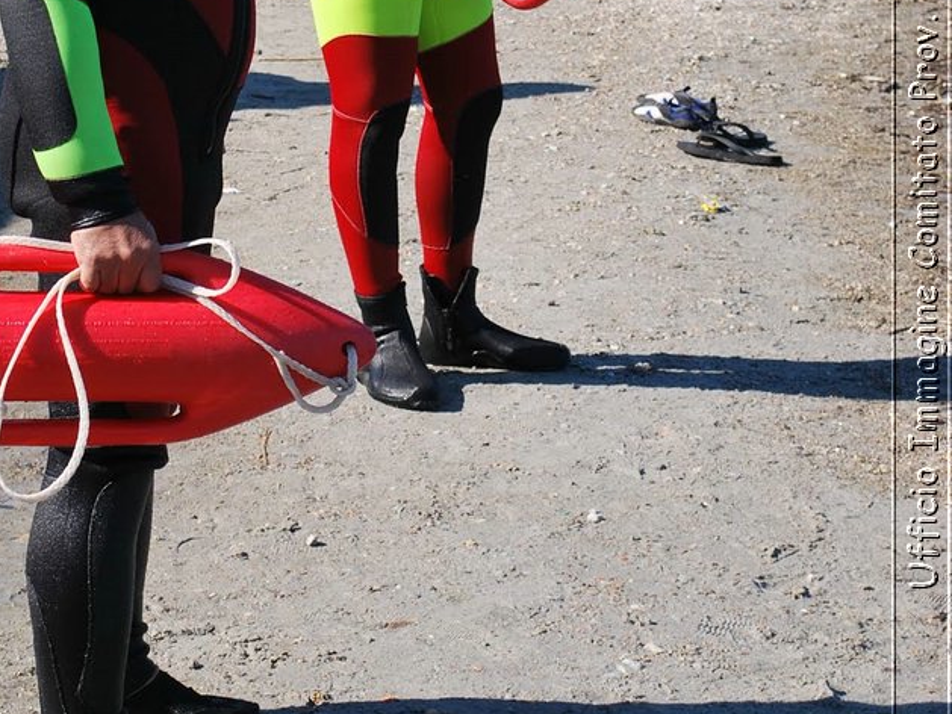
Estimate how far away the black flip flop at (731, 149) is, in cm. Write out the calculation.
Opposite edges: (677, 143), (783, 158)
True size ≈ 36.0 cm
Size in pixels = √((783 − 677)² + (158 − 143)²) = 107 px
Focal length ≈ 1990 px
Distance = focal length × true size ÷ size in pixels = 1990 × 36.0 ÷ 107 = 669.5 cm
